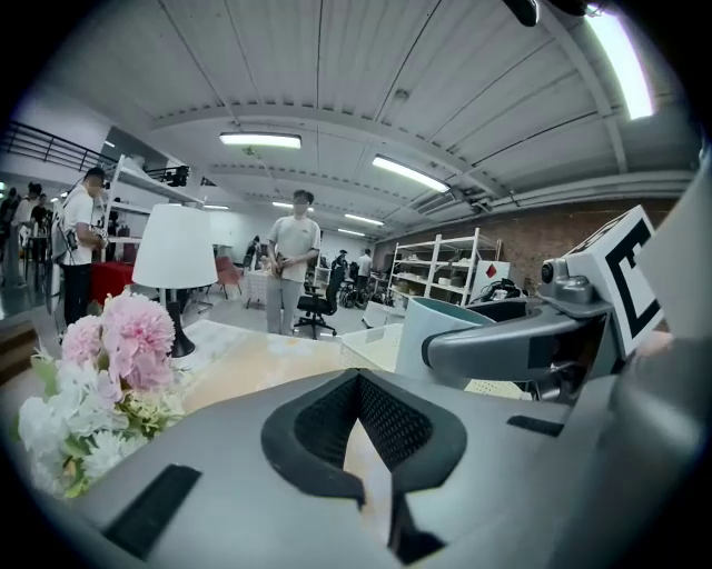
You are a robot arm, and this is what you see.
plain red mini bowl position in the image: plain red mini bowl not visible
pixel of the teal cup: x=417, y=329
